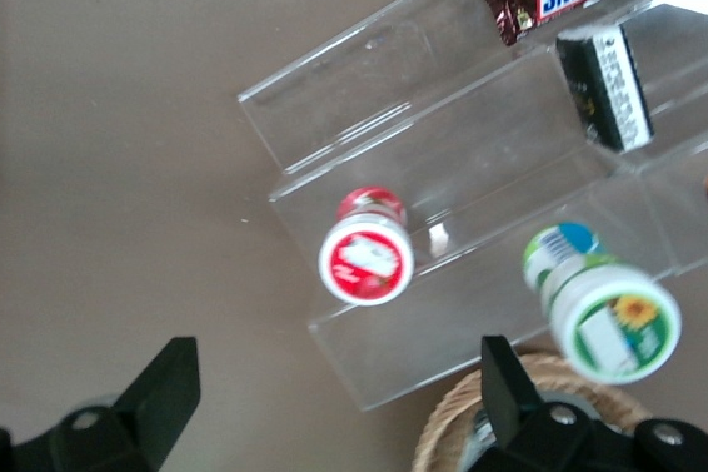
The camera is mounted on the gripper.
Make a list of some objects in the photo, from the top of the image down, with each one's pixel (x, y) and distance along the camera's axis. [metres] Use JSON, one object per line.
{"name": "red and white bottle", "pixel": [367, 258], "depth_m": 0.287}
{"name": "white object", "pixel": [614, 324], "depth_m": 0.223}

